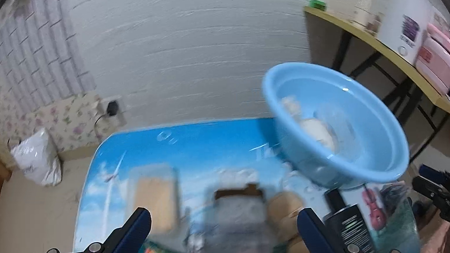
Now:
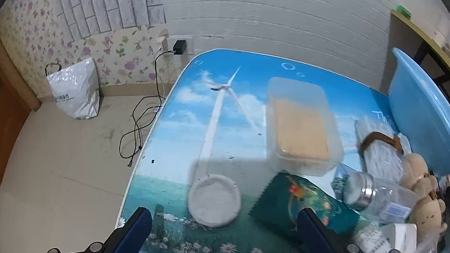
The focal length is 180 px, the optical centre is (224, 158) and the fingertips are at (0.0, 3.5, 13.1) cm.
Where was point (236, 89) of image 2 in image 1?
[121, 175]
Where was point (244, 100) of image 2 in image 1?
[124, 185]
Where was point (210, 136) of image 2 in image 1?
[104, 220]
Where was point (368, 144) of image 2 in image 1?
[217, 201]
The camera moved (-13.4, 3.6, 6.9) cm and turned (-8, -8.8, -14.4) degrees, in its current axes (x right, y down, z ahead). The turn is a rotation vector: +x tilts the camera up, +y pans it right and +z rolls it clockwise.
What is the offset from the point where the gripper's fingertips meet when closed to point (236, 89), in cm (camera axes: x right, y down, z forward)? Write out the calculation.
Match in image 1: (121, 175)
Lens distortion: too large to triangulate
Depth by eye ≈ 19.7 cm
Right of the camera ≈ 1.5 cm
Down from the camera ≈ -8.0 cm
From the fingertips = (right, down, depth) − fingertips = (1.5, -8.0, 19.7) − (0.0, 3.5, 13.1) = (1.5, -11.5, 6.6) cm
Between the fingers? no
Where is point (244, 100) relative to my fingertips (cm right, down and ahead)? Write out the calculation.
Match in image 1: (124, 185)
Lens distortion: too large to triangulate
Depth by eye ≈ 18.8 cm
Right of the camera ≈ 2.2 cm
Down from the camera ≈ -6.4 cm
From the fingertips = (right, down, depth) − fingertips = (2.2, -6.4, 18.8) − (0.0, 3.5, 13.1) = (2.2, -9.9, 5.7) cm
Between the fingers? no
